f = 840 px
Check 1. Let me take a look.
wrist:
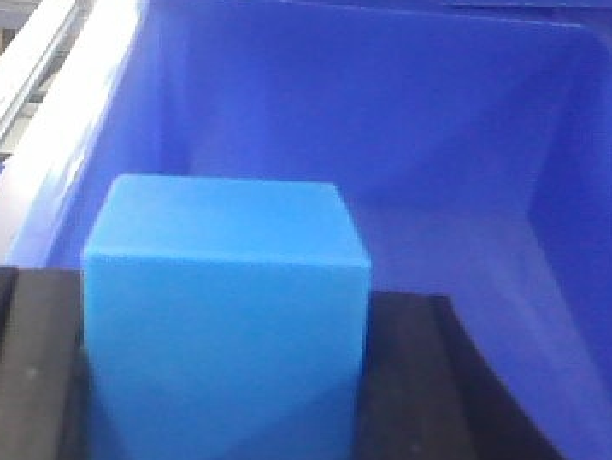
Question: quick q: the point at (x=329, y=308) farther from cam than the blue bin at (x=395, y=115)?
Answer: Nope

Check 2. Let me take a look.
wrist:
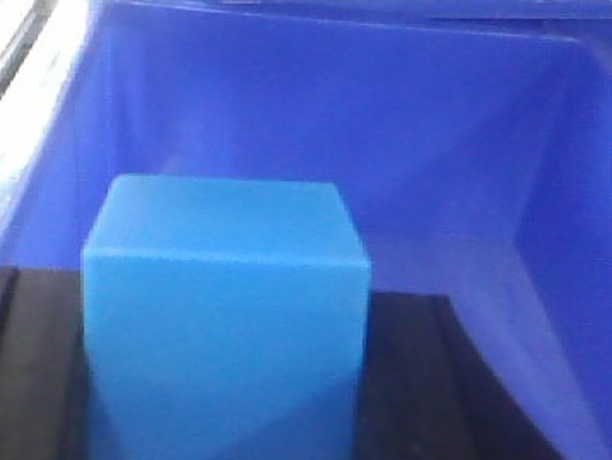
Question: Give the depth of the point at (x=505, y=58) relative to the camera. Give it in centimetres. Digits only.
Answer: 58.7

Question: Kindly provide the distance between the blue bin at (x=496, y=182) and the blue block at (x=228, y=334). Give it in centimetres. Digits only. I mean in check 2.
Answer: 55.6

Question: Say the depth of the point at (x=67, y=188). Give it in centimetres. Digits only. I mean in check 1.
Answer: 36.6

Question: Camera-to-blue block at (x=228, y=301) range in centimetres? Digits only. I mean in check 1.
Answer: 10.1

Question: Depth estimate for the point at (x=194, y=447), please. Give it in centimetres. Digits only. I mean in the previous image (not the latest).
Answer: 11.1

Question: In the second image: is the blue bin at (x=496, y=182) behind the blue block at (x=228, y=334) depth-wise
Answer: Yep

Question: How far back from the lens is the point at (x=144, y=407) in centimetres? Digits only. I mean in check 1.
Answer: 10.6

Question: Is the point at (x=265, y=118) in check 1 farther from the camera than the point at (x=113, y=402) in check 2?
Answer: Yep

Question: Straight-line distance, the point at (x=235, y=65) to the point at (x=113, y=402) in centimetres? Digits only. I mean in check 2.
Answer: 49.3

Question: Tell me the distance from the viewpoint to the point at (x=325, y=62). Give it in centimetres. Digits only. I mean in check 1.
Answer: 64.4

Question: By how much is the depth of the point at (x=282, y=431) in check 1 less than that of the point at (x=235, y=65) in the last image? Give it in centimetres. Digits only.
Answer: 46.8

